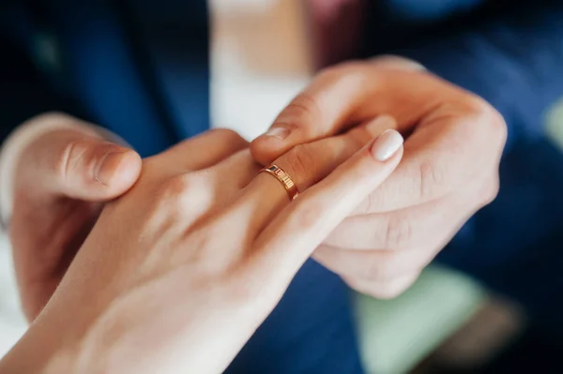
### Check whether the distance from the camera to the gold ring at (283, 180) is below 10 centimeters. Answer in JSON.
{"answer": false}

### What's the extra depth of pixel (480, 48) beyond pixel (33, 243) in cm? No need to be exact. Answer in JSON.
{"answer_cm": 9}

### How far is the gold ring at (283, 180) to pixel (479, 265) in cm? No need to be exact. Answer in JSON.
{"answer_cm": 20}

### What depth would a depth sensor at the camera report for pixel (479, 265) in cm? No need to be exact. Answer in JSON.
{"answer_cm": 49}

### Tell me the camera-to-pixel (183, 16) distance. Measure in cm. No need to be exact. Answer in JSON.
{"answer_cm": 45}

